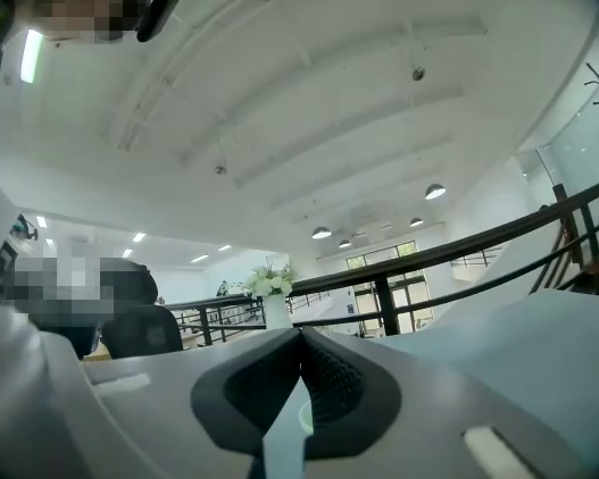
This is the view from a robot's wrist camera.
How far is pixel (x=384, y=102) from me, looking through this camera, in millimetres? 2730 millimetres
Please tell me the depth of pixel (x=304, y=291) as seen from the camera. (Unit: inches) 36.3 inches
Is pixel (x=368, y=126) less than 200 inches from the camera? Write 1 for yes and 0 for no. 1
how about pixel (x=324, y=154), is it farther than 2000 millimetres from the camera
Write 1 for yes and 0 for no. 1
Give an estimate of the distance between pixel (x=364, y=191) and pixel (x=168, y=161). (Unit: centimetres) 561.5 centimetres
